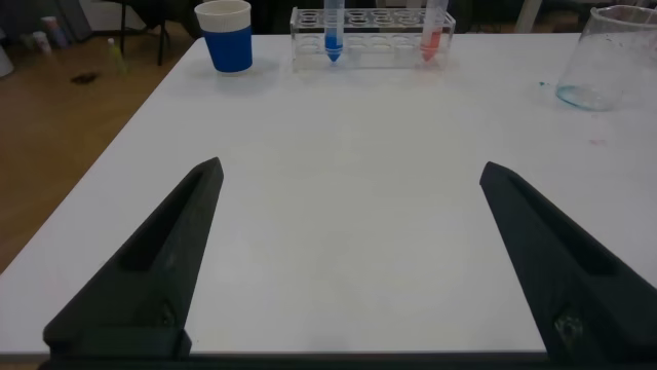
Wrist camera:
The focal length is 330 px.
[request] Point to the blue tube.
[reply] (333, 30)
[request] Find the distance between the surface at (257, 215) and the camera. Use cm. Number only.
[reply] 30.2
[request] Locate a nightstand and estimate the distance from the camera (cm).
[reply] no nightstand visible
